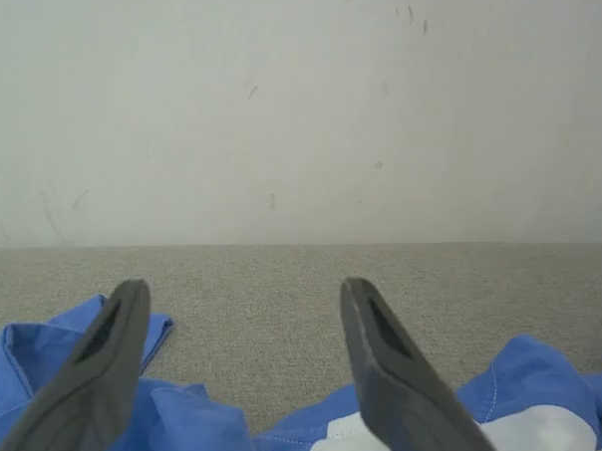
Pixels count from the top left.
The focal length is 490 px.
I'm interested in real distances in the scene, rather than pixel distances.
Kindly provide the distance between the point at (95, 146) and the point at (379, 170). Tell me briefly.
Looks like 328 millimeters.
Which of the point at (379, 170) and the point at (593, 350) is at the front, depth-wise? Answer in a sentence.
The point at (593, 350) sits closer.
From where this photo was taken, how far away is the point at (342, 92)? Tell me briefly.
Looks like 550 millimeters.
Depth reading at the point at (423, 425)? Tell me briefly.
Depth: 71 millimeters.
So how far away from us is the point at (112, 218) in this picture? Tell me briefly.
570 millimeters or so.
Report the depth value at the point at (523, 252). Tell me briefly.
Close to 483 millimeters.
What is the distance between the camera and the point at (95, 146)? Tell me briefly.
Roughly 531 millimeters.
